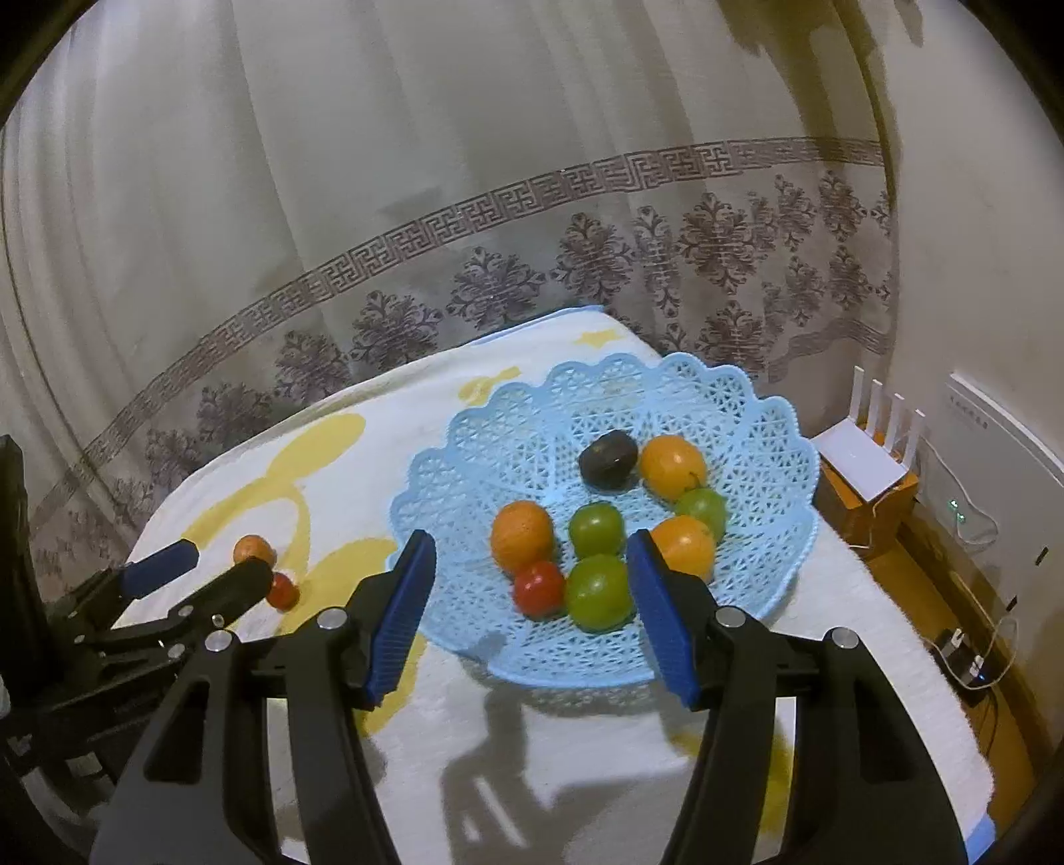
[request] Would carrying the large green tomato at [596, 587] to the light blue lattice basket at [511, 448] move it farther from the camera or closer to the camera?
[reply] Farther.
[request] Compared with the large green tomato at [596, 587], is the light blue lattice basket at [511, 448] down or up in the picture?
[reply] Up.
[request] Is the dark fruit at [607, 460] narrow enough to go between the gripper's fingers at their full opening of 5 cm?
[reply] Yes.
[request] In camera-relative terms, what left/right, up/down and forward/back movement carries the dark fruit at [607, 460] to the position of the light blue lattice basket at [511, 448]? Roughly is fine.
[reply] 6 cm left / 1 cm up / 4 cm forward.
